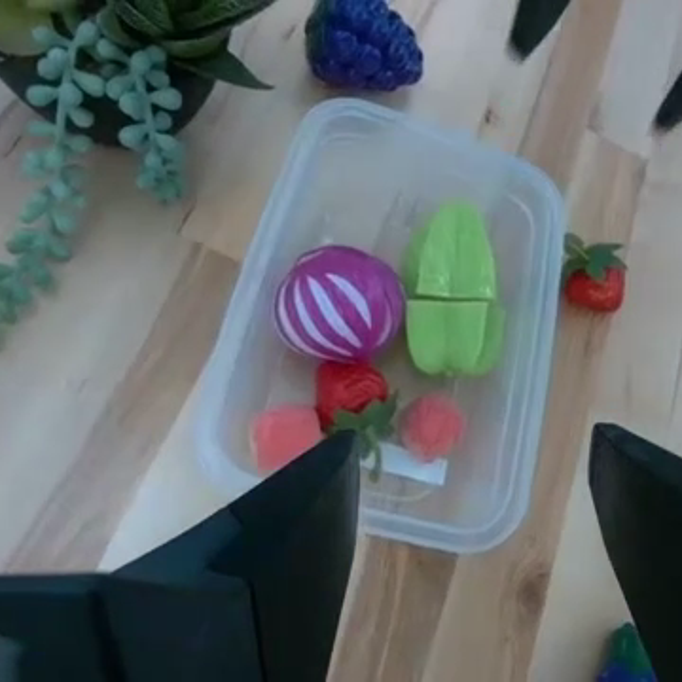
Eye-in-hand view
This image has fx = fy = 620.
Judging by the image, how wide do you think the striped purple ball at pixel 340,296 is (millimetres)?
Probably around 50 millimetres.
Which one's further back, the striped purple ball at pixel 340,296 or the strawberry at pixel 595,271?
The strawberry, it's more distant.
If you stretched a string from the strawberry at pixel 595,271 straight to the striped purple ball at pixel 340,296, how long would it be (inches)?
Approximately 5 inches.
